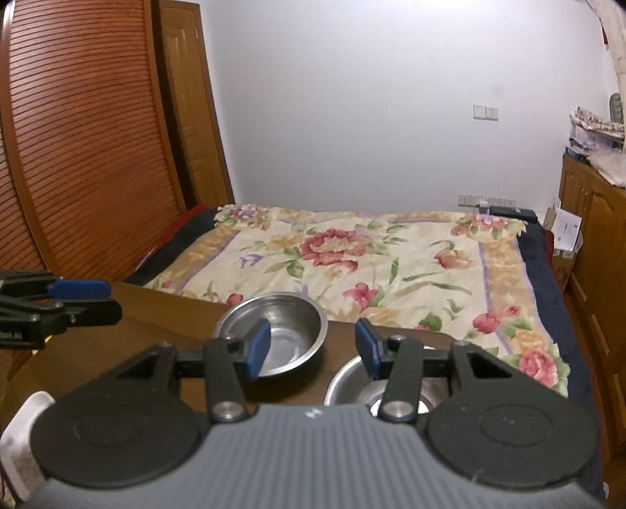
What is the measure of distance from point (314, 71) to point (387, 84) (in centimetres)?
49.3

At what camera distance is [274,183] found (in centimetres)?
222.1

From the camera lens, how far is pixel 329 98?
172.1 centimetres

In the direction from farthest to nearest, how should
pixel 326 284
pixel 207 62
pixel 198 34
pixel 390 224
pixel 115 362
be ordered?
pixel 207 62
pixel 198 34
pixel 390 224
pixel 326 284
pixel 115 362

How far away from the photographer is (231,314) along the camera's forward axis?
330mm

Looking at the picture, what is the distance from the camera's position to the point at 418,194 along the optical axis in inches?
72.60

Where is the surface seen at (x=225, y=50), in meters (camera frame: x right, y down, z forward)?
(-0.698, -1.600, 1.735)

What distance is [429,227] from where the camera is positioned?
108.6cm

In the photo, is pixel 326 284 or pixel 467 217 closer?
pixel 326 284

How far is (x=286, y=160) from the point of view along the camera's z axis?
81.74 inches

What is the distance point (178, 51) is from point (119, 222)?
1.475 m

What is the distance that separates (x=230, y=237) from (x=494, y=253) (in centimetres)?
104.7

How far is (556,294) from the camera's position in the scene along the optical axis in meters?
0.672

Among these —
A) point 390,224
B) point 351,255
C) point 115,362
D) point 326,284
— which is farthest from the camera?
point 390,224

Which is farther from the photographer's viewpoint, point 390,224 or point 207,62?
point 207,62

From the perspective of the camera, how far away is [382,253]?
38.89 inches

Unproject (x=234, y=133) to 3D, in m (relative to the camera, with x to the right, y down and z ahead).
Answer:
(-0.648, -0.994, 2.104)

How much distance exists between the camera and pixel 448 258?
35.30 inches

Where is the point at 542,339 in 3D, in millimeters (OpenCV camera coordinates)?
(564, 203, 539)

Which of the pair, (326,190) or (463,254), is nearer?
(463,254)

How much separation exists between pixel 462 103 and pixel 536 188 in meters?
0.744

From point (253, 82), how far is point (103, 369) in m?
2.103

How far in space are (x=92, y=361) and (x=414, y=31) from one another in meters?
2.043
